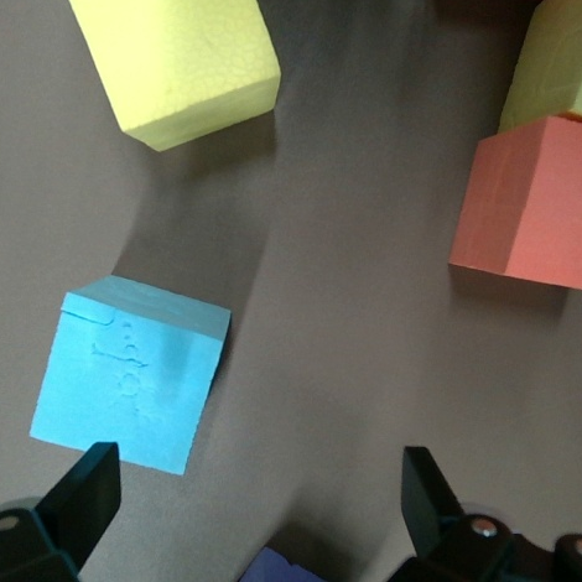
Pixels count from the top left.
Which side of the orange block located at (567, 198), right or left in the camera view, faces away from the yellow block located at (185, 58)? Right
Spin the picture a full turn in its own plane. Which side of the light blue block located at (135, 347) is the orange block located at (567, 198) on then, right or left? Right
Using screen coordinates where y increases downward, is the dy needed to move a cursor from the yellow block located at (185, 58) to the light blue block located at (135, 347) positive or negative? Positive
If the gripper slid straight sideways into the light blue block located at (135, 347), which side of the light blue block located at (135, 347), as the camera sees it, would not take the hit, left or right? Left
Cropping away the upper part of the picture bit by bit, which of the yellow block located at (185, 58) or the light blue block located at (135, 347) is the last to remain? The light blue block
